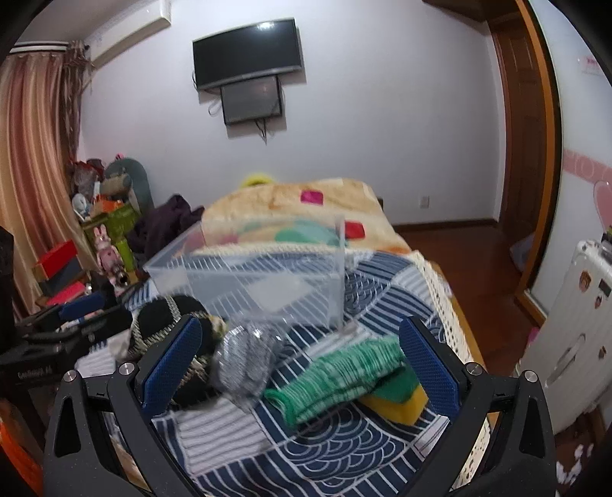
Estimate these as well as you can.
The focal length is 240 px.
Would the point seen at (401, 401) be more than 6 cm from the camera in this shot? Yes
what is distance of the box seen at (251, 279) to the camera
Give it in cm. Approx. 23.2 cm
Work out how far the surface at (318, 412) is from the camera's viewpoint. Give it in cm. Approx. 14.2 cm
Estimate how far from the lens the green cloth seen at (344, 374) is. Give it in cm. Approx. 14.9 cm
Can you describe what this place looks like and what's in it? This is a bedroom with a bed covered in a blue and white patterned cloth, with a clear plastic container and several loose items on top. A dark screen hangs on the pale wall, with striped curtains and a cluttered pile of things on the left. On the right there is a wooden doorway and a white piece of furniture.
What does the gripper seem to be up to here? It seems to be getting ready to pick up items from the bed, perhaps to put them in a container.
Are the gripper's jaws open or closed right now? They are open.
